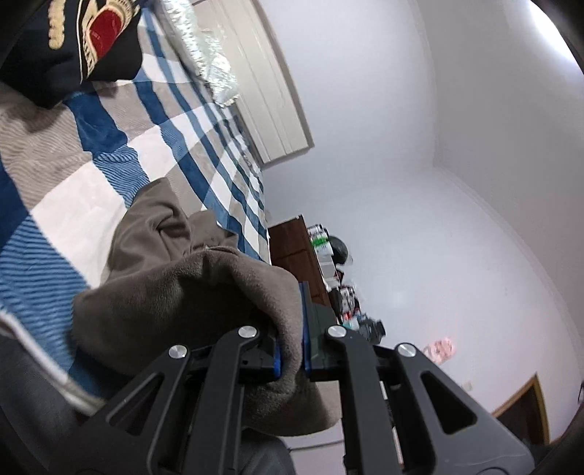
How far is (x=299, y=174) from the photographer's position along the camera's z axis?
2246mm

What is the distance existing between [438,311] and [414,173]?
6.040 feet

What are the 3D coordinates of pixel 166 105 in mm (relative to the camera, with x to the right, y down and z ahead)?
(-427, -446, 584)

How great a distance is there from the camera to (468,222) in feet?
5.716

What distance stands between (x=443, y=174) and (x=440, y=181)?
0.179m

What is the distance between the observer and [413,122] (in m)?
2.022

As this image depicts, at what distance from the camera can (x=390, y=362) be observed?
0.067 metres

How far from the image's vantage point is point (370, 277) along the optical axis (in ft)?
5.752

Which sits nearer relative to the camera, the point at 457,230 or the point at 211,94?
the point at 211,94

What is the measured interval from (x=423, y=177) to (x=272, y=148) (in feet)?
6.066

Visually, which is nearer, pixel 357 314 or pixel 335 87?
pixel 357 314

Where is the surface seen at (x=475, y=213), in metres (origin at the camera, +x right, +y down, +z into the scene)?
(1.948, -0.238, 1.770)

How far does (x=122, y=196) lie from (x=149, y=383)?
1.248 feet

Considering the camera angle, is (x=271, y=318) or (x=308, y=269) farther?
(x=308, y=269)

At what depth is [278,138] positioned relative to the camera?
1.939 meters

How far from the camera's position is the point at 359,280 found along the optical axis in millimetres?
1768

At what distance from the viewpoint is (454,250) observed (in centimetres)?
162.0
